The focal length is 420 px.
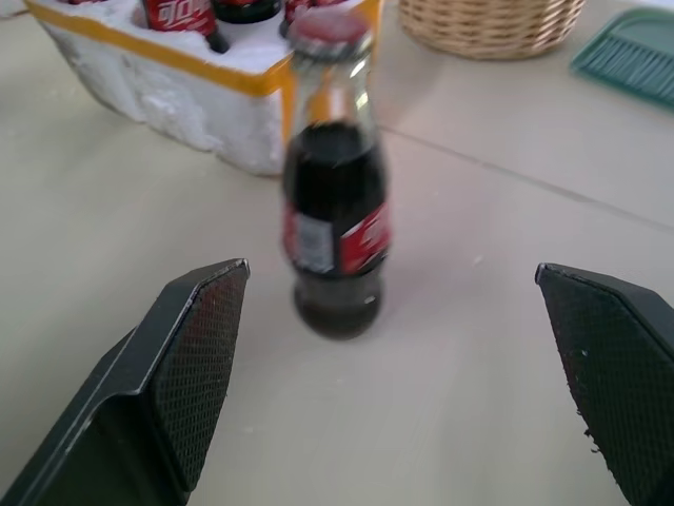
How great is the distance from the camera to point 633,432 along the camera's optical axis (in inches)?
2.64

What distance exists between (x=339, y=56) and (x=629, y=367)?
0.116 m

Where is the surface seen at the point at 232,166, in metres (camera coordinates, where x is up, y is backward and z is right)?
(0.073, -0.351, -0.085)

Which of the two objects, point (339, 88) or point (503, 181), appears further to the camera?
point (503, 181)

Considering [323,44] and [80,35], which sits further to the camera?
[80,35]

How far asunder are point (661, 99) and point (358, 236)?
395 mm

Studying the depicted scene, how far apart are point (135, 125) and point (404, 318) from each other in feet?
1.017

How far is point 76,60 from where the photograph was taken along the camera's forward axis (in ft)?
1.146

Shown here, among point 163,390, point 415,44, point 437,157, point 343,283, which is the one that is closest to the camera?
point 163,390

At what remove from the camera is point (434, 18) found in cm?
41.5

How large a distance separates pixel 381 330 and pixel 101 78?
1.029 ft

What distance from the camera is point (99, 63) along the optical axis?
334 millimetres

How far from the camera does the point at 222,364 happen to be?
8.3 cm

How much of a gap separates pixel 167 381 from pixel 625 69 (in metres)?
0.511

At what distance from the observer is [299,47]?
13.7 cm

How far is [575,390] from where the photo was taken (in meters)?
0.084

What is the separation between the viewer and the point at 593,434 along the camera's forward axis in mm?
78

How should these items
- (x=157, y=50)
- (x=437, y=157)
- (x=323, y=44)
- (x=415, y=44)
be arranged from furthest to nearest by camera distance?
(x=415, y=44) > (x=437, y=157) > (x=157, y=50) > (x=323, y=44)

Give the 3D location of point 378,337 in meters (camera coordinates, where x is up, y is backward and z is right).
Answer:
(-0.052, -0.252, 0.028)

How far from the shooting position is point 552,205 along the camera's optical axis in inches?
12.56

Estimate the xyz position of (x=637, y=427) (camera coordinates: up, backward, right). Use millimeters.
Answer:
(-28, -66, 49)

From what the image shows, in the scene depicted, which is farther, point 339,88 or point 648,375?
point 339,88

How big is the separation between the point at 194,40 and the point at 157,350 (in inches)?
10.99
